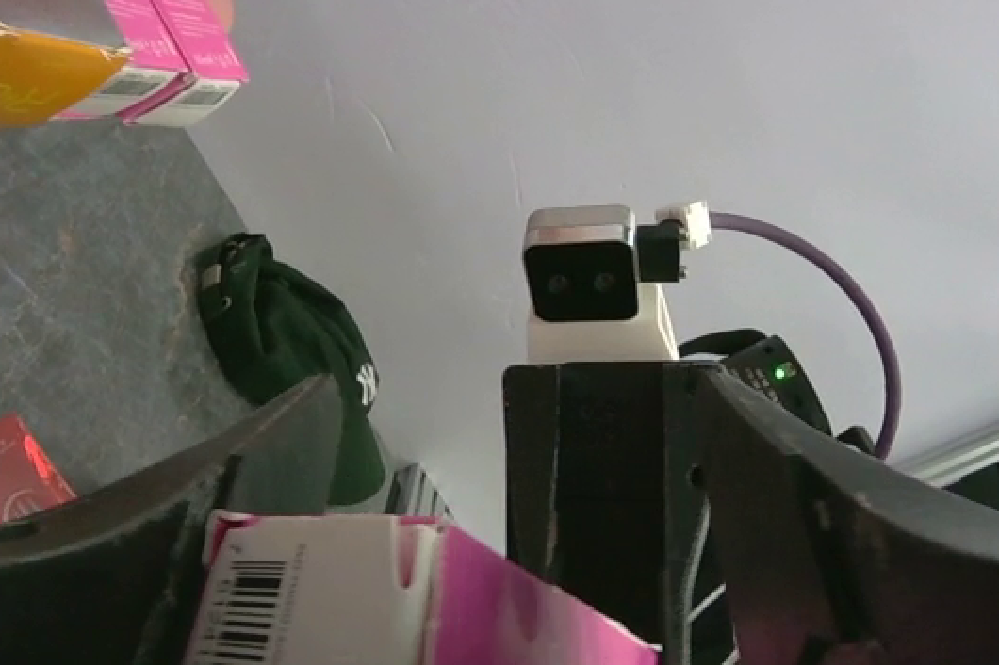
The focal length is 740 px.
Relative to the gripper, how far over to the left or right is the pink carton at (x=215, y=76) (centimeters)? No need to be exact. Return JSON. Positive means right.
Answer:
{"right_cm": -10}
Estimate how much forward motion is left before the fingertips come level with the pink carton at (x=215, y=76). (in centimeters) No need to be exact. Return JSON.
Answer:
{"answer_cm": 13}
